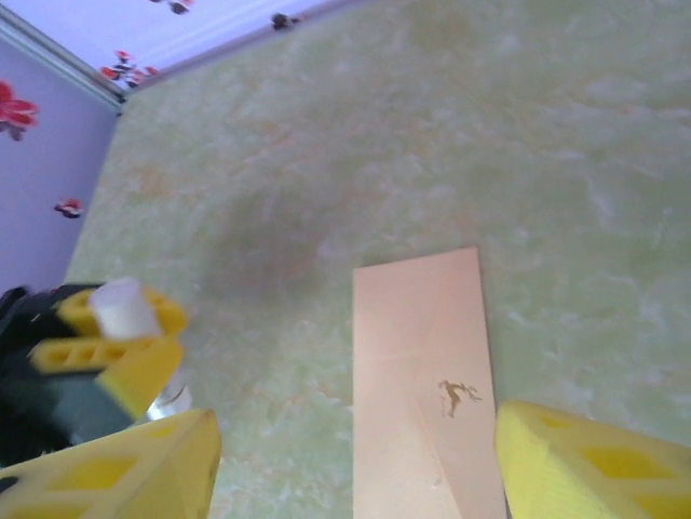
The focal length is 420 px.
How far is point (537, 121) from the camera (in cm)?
33.8
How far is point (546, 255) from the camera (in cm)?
30.2
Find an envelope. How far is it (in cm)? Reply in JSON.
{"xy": [425, 460], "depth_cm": 29.6}
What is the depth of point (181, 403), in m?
0.24
